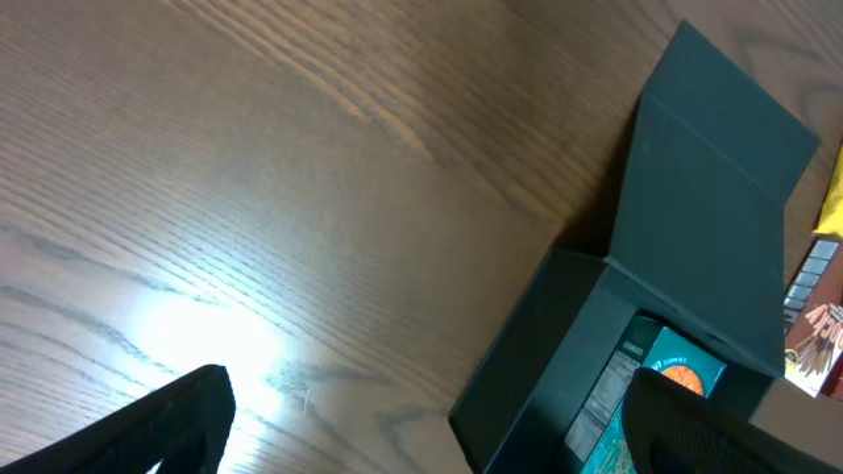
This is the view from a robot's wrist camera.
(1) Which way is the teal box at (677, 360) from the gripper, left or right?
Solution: The teal box at (677, 360) lies to the gripper's right.
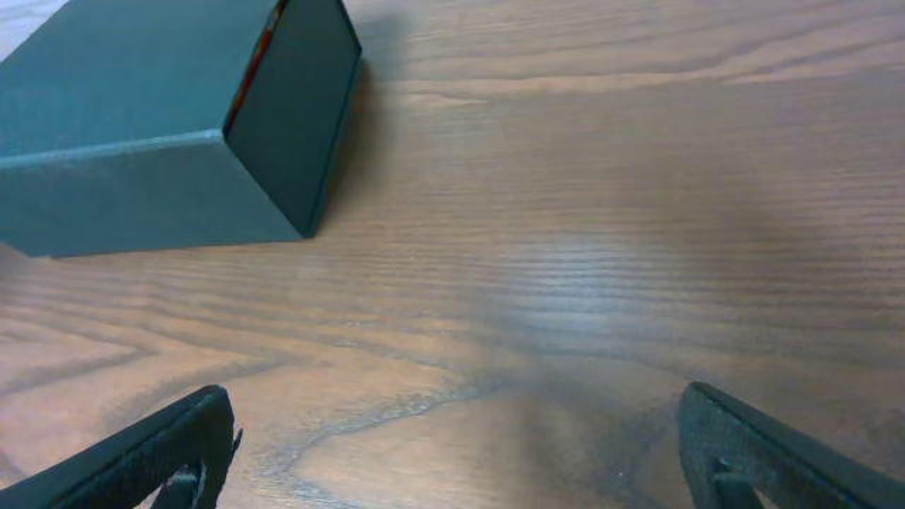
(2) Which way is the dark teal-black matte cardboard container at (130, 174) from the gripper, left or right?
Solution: The dark teal-black matte cardboard container lies to the gripper's left.
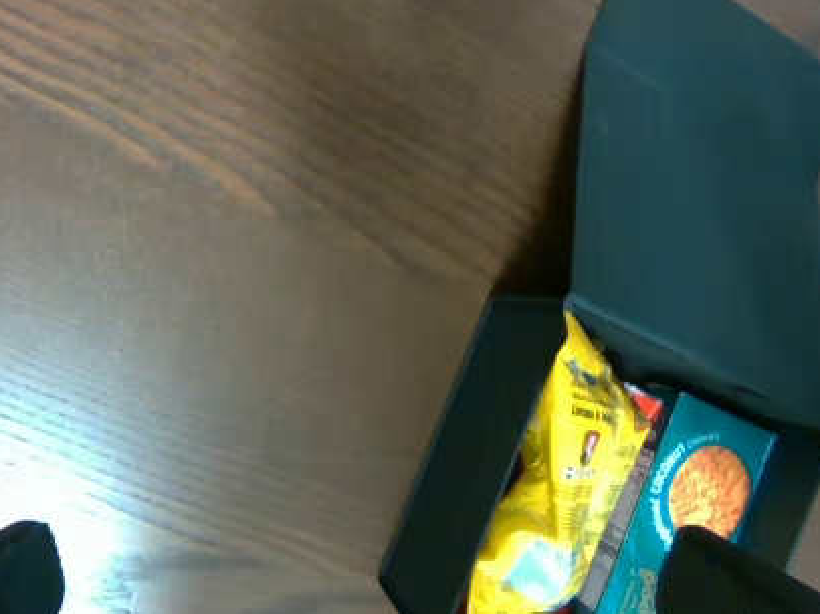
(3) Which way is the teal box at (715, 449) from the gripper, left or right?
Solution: The teal box lies to the gripper's right.
